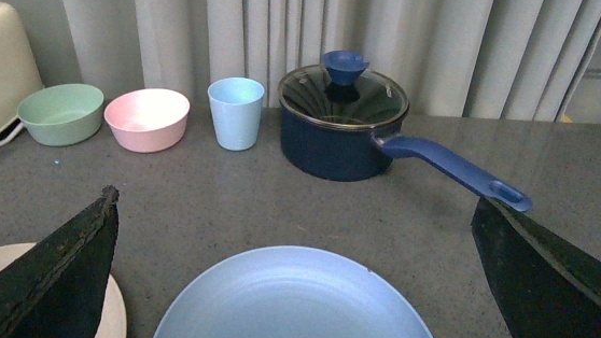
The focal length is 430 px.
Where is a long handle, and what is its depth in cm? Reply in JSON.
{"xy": [401, 146], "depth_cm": 46.8}
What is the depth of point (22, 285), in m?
0.068
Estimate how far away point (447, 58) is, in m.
0.645
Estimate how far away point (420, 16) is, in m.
0.638
